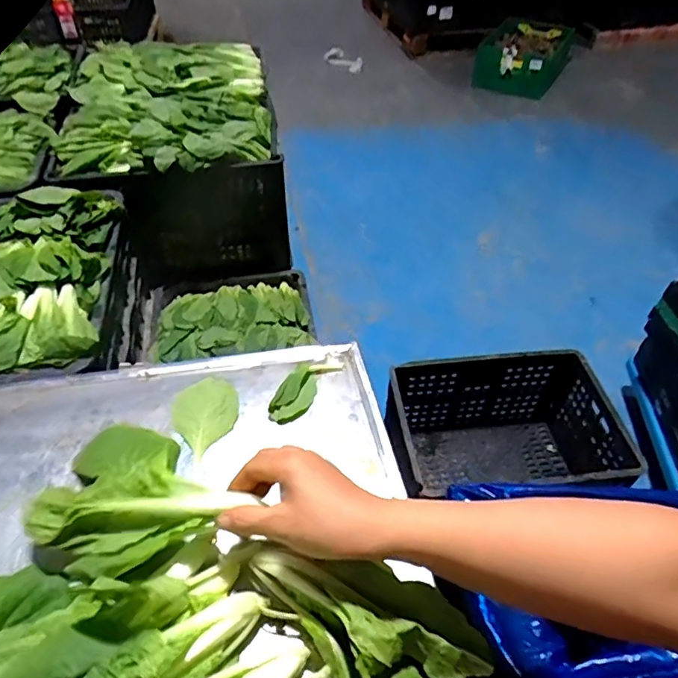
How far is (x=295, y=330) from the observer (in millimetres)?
1131

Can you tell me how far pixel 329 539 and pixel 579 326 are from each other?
155.0 cm

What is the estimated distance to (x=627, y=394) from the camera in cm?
148.6

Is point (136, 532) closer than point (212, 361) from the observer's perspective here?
Yes

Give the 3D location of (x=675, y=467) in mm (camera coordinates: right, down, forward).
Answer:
(743, 284, 1207)

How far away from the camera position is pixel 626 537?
0.332 meters

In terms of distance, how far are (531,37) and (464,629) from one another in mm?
2450

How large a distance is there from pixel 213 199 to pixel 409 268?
1.030 meters

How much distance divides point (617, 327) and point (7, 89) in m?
1.735

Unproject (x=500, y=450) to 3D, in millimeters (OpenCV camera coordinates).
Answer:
(410, 284, 1376)

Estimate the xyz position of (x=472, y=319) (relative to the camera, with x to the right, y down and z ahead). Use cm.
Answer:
(42.0, -6.0, 171.3)

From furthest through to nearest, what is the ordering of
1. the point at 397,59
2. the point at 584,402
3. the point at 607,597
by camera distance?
the point at 397,59, the point at 584,402, the point at 607,597

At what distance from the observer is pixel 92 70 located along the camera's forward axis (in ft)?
4.168

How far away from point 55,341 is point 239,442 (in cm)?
38.2

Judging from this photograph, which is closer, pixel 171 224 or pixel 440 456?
pixel 171 224

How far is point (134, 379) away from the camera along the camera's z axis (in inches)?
22.04

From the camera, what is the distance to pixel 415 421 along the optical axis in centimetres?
139.0

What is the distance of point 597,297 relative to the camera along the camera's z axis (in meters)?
1.663

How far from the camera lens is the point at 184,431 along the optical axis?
51.8cm

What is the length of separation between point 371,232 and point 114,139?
1143mm

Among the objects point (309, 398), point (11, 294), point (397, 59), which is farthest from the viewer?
point (397, 59)

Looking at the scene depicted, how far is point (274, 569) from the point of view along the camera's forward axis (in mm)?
415

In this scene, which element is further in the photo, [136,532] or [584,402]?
[584,402]
